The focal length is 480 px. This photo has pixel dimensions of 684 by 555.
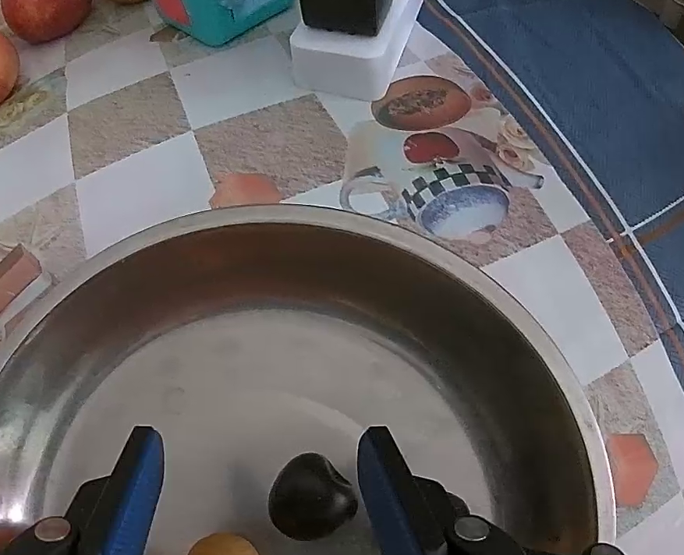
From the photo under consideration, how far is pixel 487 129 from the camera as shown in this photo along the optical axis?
8.88 inches

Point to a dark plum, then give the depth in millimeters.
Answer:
(310,496), 136 millimeters

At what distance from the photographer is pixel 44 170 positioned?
0.224 meters

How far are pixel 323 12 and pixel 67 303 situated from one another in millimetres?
174

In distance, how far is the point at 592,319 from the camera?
182mm

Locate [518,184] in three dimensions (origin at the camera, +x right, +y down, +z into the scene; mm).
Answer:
(83, -44, 211)

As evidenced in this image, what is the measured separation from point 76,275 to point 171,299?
3.8 centimetres

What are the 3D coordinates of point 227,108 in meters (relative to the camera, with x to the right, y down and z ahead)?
(-0.057, -0.090, 0.236)

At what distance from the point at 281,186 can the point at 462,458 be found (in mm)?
137

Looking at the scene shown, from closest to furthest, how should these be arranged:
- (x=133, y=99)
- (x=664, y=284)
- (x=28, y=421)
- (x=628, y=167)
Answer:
(x=28, y=421) → (x=664, y=284) → (x=628, y=167) → (x=133, y=99)

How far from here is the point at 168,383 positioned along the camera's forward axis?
6.82 inches

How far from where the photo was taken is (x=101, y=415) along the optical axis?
167 millimetres

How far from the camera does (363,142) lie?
0.733 feet

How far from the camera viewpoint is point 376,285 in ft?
0.563

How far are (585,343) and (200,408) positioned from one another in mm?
156

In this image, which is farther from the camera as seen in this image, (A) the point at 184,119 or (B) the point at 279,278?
(A) the point at 184,119

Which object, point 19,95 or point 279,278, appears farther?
point 19,95

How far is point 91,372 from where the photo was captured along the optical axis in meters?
0.169

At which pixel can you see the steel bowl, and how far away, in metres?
(533,342), 0.145 metres
